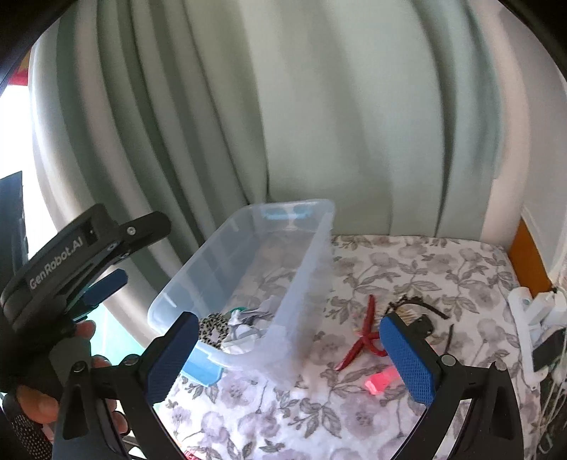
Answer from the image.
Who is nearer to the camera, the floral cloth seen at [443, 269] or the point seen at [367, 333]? That would be the point seen at [367, 333].
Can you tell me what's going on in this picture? A black gripper with blue pads reaches over a patterned table that holds a clear plastic bin and a few small items, with long curtains behind.
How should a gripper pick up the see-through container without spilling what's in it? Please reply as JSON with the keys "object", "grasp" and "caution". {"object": "clear plastic bin", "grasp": "pinch the rim firmly and lift slowly", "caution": "keep it level so the contents stay inside"}
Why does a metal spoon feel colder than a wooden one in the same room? Metal conducts heat away from your hand faster than wood does.
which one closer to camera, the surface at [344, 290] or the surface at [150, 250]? The surface at [150, 250], by the look of it.
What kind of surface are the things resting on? A floral-patterned tabletop covering
